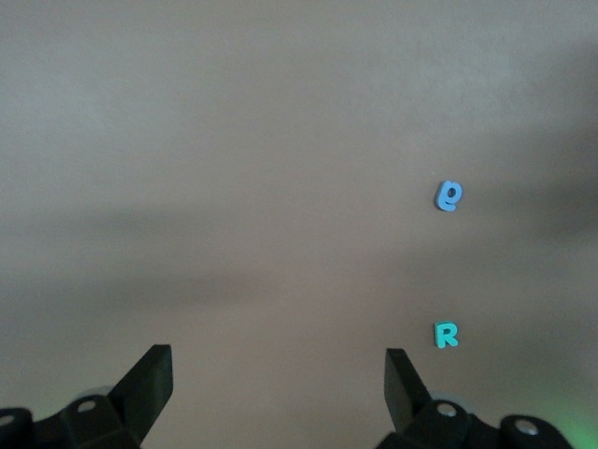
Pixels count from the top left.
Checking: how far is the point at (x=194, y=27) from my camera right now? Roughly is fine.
375 mm or so.
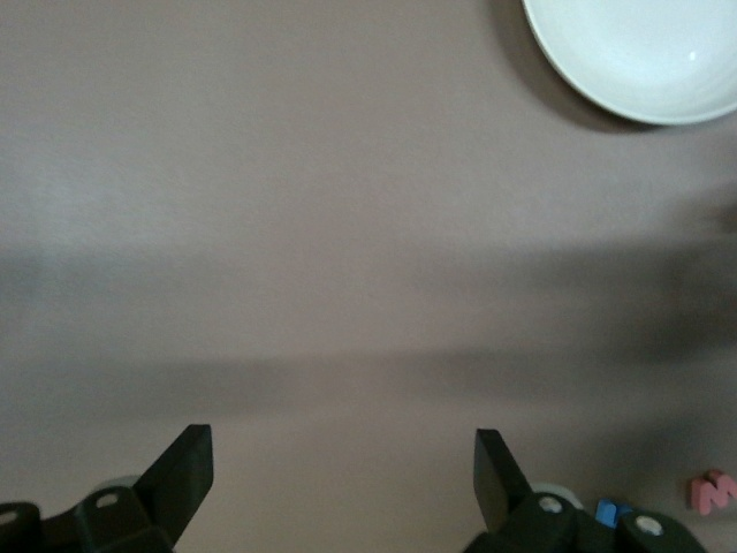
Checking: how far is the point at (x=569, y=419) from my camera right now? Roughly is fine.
320 mm or so.
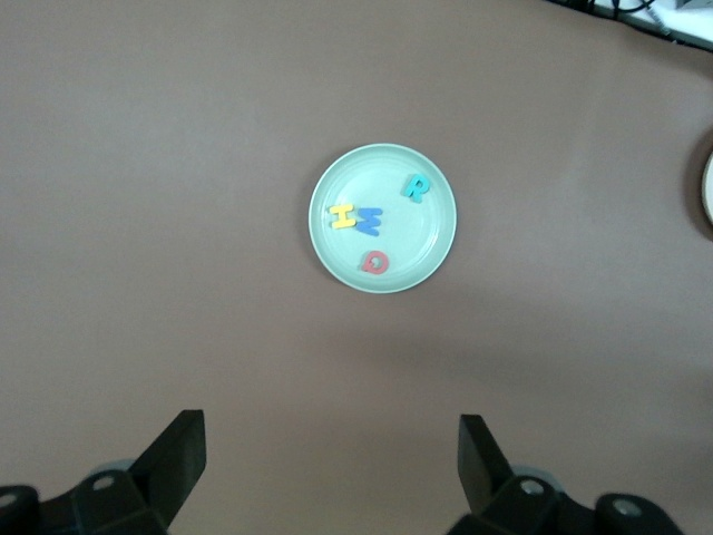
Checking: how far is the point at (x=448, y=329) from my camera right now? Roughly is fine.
638 mm or so.
